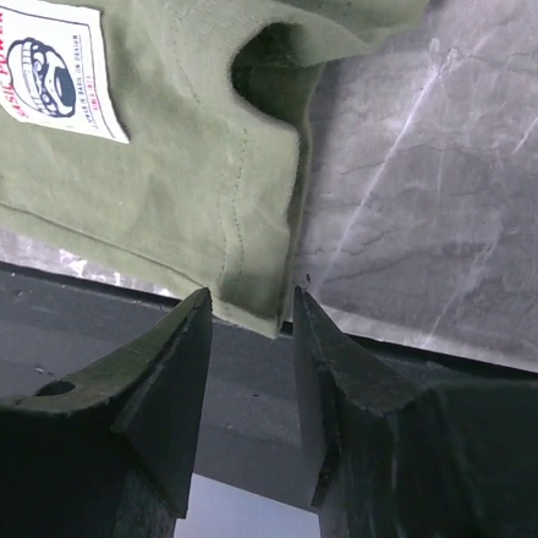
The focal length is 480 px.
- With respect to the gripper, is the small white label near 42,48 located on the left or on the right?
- left
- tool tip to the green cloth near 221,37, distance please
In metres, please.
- 0.079 meters
